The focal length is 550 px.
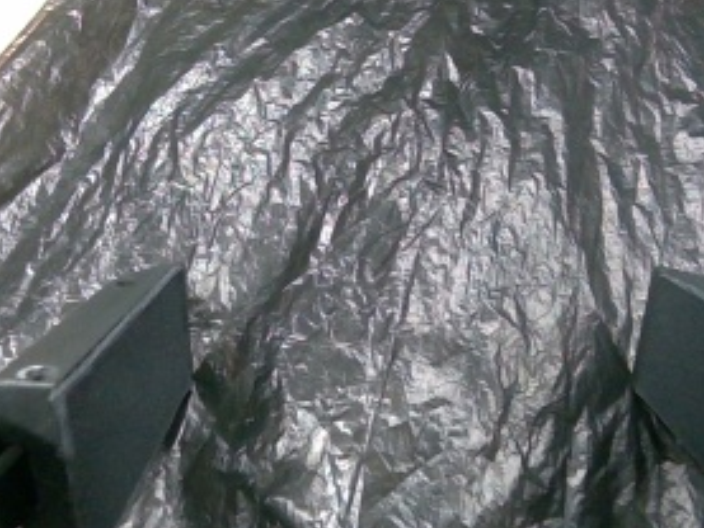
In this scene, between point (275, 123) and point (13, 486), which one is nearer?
point (13, 486)

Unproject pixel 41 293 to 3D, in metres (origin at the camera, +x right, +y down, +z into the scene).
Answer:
(-0.058, 0.005, 0.103)

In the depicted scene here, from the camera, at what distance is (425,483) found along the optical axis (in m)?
0.095

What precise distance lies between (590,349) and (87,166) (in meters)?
0.114

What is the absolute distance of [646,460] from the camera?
0.090m

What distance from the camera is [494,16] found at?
0.488 ft

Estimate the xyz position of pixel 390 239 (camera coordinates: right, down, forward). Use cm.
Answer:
(0.8, -0.5, 11.7)

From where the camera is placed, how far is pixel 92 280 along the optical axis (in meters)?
0.102

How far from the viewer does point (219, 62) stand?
0.140 metres

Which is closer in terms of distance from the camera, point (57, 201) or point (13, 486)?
point (13, 486)

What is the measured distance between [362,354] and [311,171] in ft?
0.141

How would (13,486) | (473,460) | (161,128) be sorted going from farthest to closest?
(161,128), (473,460), (13,486)

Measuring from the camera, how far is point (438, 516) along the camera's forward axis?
0.302 feet

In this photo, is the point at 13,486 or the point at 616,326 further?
the point at 616,326

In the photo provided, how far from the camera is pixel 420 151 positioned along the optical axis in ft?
0.416

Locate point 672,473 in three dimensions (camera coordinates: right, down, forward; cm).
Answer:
(5.2, 3.4, 8.9)

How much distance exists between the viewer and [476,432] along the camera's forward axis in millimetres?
100

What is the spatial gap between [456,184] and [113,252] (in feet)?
0.243

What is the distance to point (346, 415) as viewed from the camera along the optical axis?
101 mm

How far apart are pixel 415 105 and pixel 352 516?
9.2 centimetres

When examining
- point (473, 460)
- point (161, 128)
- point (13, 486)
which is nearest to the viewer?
point (13, 486)

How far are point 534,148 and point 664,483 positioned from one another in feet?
0.240

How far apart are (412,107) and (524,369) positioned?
0.067 m
